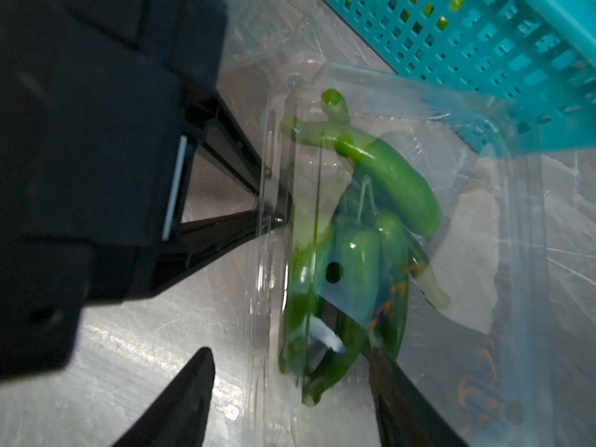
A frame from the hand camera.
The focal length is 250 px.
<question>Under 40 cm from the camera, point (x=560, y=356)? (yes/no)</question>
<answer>Yes</answer>
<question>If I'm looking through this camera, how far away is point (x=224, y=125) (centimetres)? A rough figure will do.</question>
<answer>9 cm</answer>
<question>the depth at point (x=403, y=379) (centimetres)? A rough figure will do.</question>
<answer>8 cm</answer>
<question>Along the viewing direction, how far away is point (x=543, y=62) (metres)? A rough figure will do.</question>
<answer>0.12 m</answer>
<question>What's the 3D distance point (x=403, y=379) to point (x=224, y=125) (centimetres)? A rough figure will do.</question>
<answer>10 cm</answer>
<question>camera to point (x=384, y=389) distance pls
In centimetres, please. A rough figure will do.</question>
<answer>8 cm</answer>
